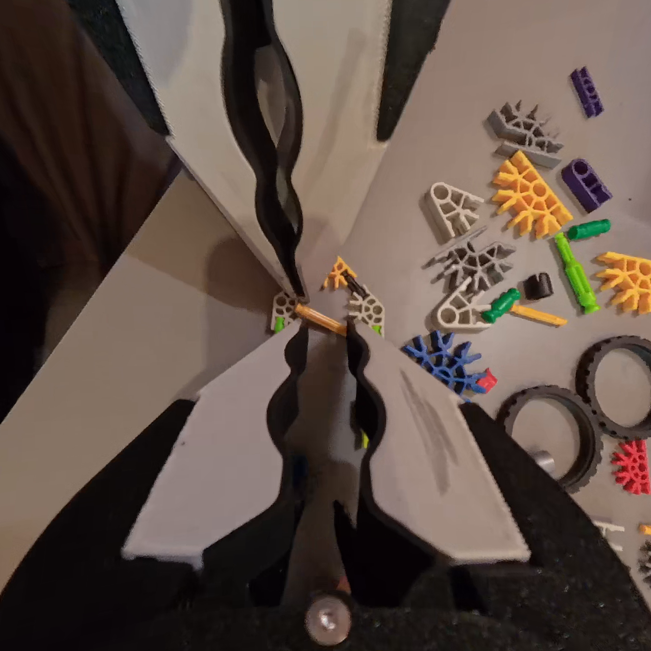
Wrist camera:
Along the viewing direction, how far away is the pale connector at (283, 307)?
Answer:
15.4 cm
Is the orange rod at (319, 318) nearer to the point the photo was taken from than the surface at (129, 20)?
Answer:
no
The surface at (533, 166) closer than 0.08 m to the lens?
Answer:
no
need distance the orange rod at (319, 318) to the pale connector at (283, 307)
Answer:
1.4 cm
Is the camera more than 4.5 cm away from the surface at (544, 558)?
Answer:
yes
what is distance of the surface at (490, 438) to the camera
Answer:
8.3 cm
